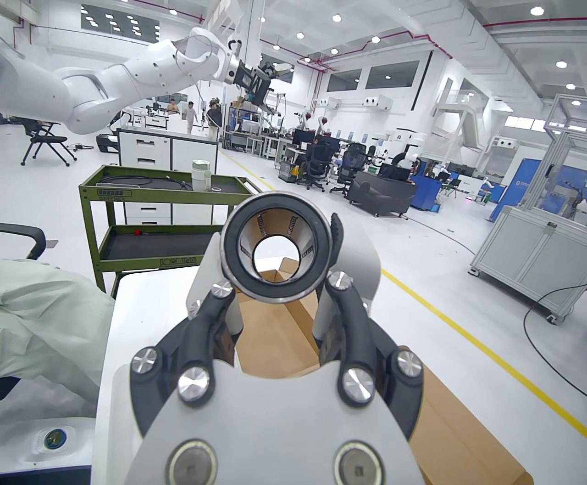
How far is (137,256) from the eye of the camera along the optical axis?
3.375 ft

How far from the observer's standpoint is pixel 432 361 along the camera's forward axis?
4.334 ft

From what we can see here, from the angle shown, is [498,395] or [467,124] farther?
[467,124]

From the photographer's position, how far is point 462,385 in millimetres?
1198

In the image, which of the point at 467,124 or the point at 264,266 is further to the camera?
the point at 467,124

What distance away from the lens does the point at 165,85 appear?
1.694 feet

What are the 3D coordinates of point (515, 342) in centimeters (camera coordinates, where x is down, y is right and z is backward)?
(88.2, 187.7, -161.7)

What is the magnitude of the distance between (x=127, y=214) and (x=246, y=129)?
540.8 centimetres

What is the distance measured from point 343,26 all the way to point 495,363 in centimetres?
693.0

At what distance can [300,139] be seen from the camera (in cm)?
479.6

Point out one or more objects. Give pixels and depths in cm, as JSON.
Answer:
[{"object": "cylinder", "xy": [277, 245], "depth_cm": 225.5}]

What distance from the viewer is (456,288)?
2.243 m

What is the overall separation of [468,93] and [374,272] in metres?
8.148

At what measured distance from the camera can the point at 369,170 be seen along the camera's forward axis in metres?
4.531

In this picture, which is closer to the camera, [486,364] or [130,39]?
[486,364]

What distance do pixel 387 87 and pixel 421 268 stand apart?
6.321 m

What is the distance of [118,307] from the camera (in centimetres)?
56.1

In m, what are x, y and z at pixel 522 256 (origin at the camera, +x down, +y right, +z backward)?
(0.237, 2.548, -2.166)
